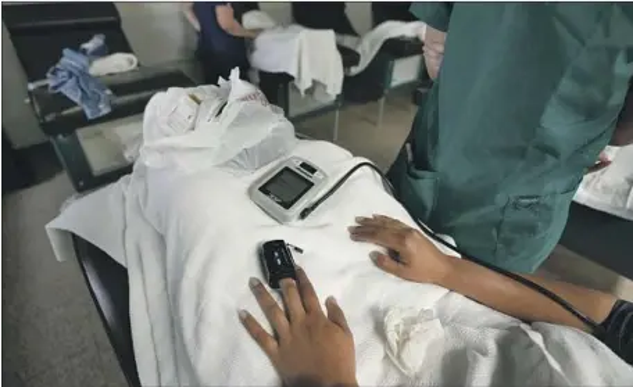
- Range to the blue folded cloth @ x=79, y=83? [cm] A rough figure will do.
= 195
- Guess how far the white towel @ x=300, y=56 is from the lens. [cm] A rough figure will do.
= 231
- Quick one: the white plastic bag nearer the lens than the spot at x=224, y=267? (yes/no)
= no
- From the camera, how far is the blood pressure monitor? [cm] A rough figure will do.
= 91
